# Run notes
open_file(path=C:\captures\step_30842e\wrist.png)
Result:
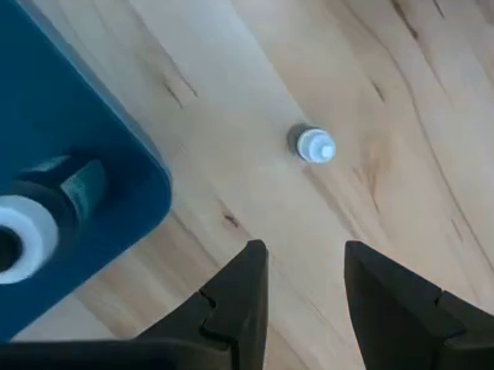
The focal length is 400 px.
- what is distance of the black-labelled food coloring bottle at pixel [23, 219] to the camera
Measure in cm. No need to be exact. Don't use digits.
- Thirteen centimetres.
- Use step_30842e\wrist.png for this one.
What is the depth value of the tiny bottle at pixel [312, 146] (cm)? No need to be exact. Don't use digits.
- Twenty centimetres.
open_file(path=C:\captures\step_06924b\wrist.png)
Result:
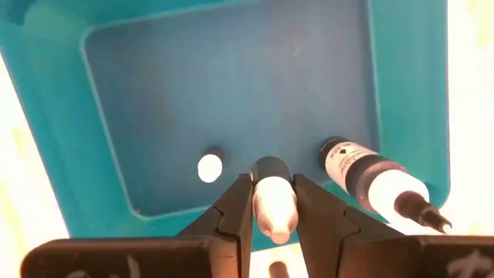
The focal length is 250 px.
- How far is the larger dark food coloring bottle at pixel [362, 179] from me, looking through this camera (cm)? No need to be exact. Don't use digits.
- Fifteen centimetres.
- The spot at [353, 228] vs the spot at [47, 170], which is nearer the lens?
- The spot at [353, 228].
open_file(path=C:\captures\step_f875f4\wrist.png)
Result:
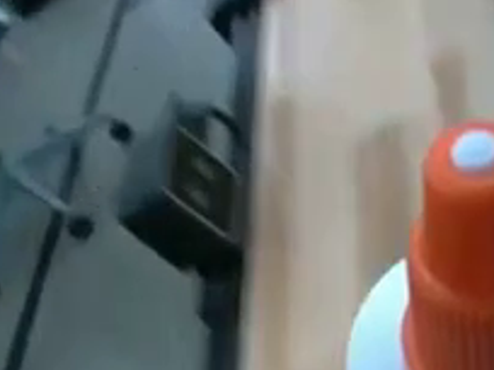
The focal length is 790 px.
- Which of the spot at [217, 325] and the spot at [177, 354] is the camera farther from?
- The spot at [177, 354].
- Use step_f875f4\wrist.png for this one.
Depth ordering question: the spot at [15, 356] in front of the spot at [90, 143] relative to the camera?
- Yes.
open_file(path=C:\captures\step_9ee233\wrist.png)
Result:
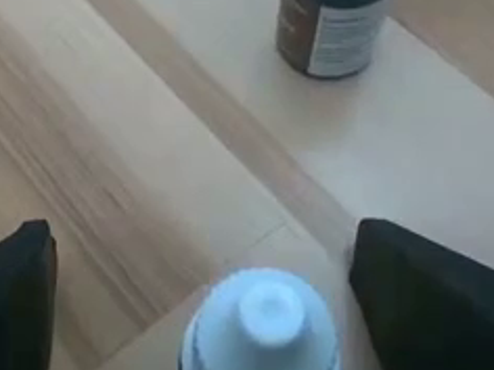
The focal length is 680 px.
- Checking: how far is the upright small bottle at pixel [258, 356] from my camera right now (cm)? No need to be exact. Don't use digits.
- Seven centimetres.
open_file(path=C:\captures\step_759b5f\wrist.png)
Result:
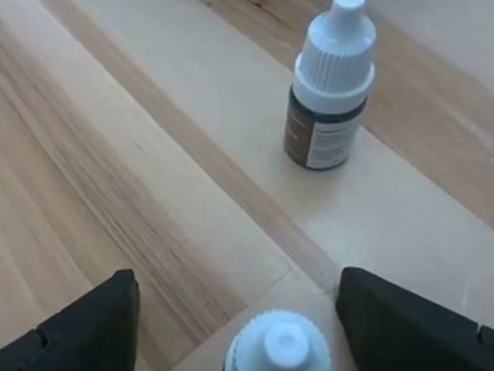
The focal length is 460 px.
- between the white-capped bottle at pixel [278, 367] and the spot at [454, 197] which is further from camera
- The spot at [454, 197].
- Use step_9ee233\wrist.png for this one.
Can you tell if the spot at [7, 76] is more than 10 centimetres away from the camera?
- Yes.
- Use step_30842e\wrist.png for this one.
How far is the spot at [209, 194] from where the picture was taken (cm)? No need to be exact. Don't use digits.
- Twenty-four centimetres.
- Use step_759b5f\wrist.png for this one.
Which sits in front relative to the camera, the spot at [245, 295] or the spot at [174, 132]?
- The spot at [245, 295].
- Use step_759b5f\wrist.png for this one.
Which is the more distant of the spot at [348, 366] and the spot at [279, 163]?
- The spot at [279, 163].
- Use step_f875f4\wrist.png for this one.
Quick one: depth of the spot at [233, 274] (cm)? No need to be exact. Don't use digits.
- Thirty-four centimetres.
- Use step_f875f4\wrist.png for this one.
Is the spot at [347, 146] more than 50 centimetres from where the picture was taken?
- No.
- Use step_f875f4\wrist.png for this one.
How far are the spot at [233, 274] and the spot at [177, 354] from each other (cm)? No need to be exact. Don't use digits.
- One hundred forty-five centimetres.
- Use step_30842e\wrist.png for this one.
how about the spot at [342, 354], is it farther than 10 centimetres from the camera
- Yes.
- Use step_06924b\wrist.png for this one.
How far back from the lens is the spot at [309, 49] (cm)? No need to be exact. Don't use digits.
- Twenty-one centimetres.
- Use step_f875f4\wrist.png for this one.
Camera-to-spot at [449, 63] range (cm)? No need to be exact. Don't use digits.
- Thirty-three centimetres.
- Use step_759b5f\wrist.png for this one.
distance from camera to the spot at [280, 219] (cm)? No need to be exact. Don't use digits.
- Twelve centimetres.
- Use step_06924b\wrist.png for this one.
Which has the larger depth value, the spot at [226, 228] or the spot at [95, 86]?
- The spot at [95, 86].
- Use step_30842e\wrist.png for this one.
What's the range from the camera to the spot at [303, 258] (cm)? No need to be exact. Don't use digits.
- Twenty-five centimetres.
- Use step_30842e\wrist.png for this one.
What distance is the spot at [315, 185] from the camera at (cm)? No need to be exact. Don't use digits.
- Twenty-four centimetres.
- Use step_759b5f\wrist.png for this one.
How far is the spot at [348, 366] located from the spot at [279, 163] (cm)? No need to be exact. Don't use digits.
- Six centimetres.
